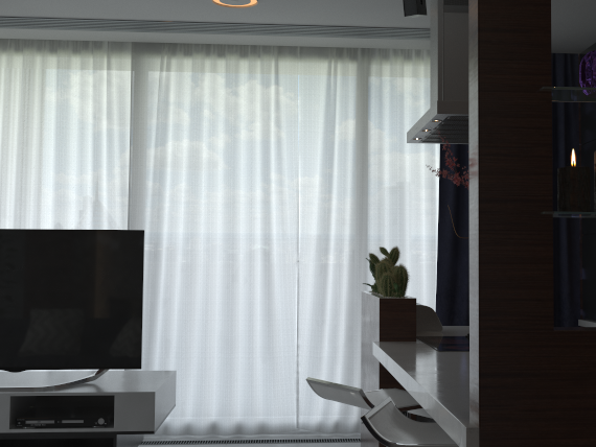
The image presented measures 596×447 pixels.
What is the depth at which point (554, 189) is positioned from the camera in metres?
6.16

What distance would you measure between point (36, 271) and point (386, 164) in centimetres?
246

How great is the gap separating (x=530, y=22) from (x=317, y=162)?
4.07 m

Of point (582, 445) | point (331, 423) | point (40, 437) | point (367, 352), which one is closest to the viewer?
point (582, 445)

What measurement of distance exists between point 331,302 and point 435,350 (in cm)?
225

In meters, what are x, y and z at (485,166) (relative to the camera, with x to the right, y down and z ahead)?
(0.44, -0.13, 2.12)

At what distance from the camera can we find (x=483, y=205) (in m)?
2.11

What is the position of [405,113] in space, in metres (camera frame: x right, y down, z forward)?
(0.73, -0.75, 6.20)

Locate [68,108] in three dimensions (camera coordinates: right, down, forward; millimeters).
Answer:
(-1493, -757, 6155)

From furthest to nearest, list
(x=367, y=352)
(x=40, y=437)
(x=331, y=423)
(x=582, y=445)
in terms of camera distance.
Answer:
(x=331, y=423) → (x=367, y=352) → (x=40, y=437) → (x=582, y=445)

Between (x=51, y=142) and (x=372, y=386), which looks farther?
(x=51, y=142)

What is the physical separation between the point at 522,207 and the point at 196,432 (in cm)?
432

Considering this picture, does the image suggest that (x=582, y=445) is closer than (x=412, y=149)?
Yes

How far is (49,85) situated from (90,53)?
34cm

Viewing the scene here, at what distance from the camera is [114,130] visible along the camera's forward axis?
6.17 meters

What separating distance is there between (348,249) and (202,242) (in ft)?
3.16

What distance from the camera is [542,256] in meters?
2.11

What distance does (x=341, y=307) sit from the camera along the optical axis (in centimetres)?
612

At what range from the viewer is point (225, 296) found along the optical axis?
6.08 meters

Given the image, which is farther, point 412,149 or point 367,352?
point 412,149

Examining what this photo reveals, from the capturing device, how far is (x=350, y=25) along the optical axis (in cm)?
551

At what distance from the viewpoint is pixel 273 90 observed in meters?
6.17

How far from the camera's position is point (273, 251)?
613 cm
